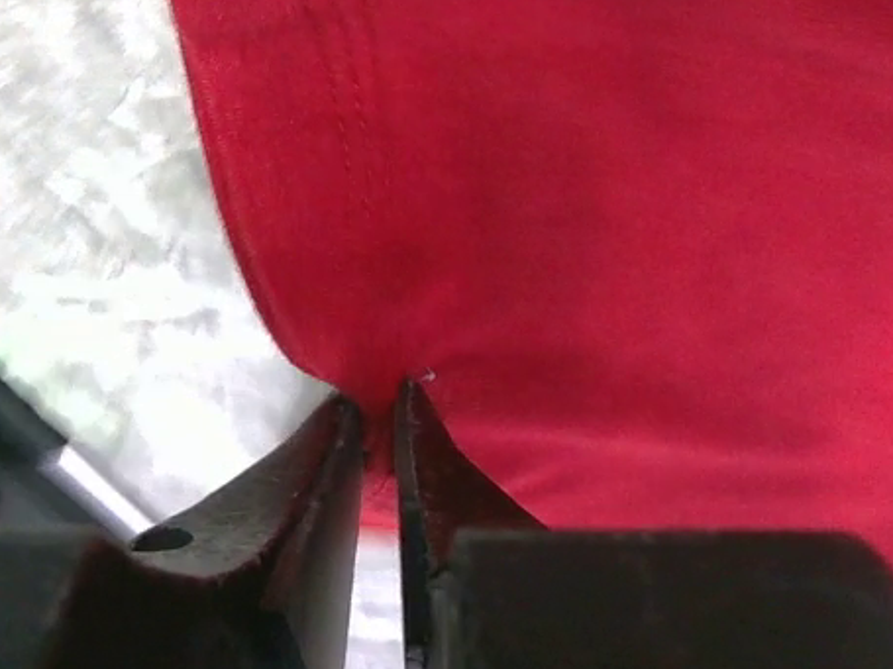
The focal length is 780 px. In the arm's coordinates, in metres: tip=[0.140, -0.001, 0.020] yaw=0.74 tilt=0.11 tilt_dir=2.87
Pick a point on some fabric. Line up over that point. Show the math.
Fabric: pixel (615, 136)
Where the gripper would land: (382, 359)
Gap right in the picture ≈ 0.038 m
Gap up in the picture ≈ 0.051 m
Picture right, in the arm's axes = (cos(yaw), sin(yaw)) = (cos(0.74), sin(0.74)) = (0.738, 0.674)
Picture up, in the arm's axes = (-sin(yaw), cos(yaw)) = (-0.674, 0.738)
Move = gap right × picture right + gap up × picture up = 0.038 × (0.738, 0.674) + 0.051 × (-0.674, 0.738) = (-0.006, 0.063) m
Target = tip + move = (0.140, -0.001) + (-0.006, 0.063) = (0.134, 0.062) m
Length of the move = √((-0.006)² + 0.063²) = 0.063 m
Lined up to begin with (within 0.02 m)? 0.063 ≥ 0.02, so no
